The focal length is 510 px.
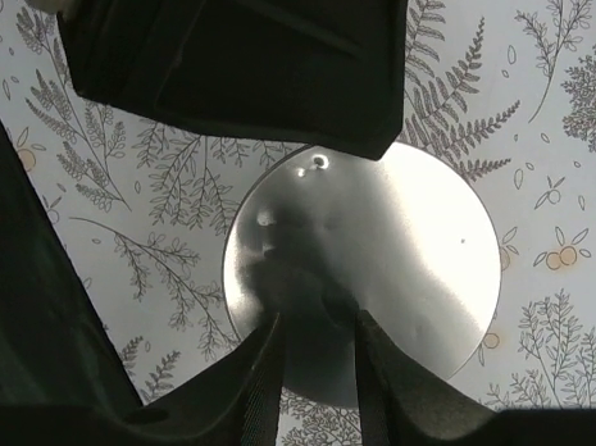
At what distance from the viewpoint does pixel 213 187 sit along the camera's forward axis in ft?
0.82

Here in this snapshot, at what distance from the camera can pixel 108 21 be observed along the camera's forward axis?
0.241 feet

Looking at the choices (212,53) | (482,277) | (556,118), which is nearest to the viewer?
(212,53)

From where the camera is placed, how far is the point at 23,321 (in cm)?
25.3

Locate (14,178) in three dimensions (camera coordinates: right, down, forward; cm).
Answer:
(-13.6, -2.1, 24.9)

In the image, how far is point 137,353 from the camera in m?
0.25

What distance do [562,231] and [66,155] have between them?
248 mm

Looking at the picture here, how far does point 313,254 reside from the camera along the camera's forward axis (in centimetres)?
14.8

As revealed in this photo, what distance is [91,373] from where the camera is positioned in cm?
25.5

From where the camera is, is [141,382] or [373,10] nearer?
[373,10]

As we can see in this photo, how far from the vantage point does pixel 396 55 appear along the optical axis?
0.12 metres

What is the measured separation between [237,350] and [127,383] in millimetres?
172

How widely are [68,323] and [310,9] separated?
0.704ft

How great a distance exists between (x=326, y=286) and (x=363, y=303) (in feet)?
0.04

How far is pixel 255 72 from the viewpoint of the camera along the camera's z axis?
10.1cm

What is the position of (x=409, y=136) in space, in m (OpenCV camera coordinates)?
(0.055, -0.042, 0.246)

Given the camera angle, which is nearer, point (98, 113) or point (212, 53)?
point (212, 53)
